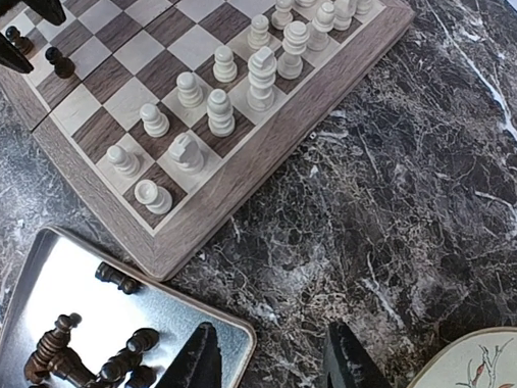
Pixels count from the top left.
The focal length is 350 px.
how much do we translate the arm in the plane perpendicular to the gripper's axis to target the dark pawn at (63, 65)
left 15.1 centimeters, up 5.6 centimeters

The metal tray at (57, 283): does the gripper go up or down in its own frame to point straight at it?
down

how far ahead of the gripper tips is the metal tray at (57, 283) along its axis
about 8.6 centimeters

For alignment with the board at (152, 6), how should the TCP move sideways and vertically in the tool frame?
left 9.5 centimeters, up 9.1 centimeters

